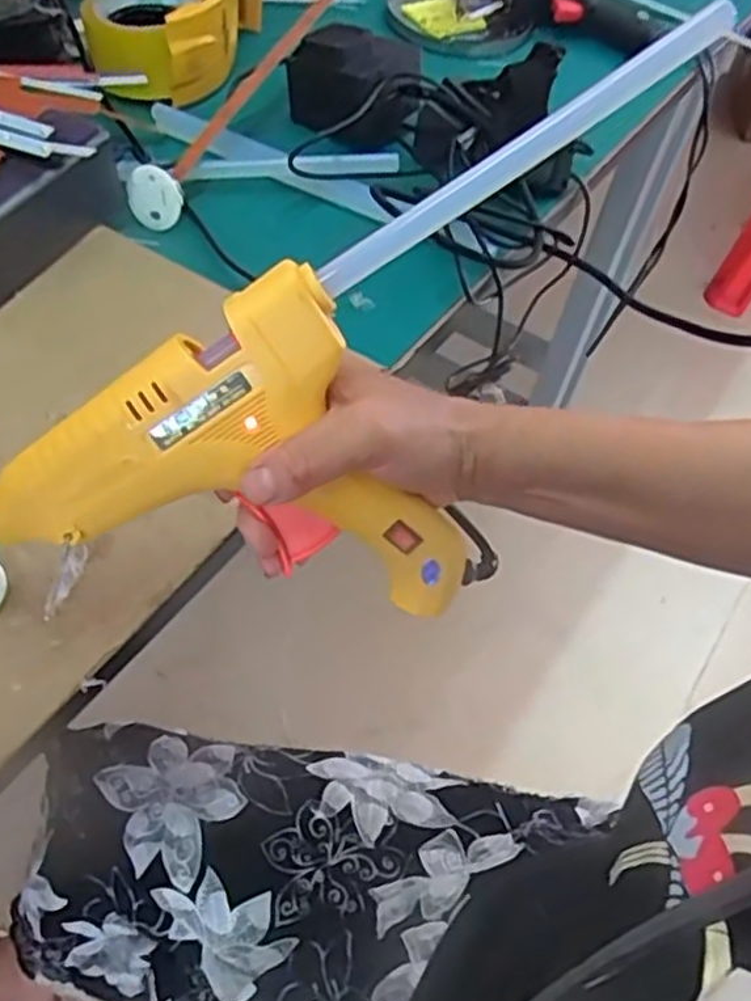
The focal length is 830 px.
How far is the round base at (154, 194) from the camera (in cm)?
54.5
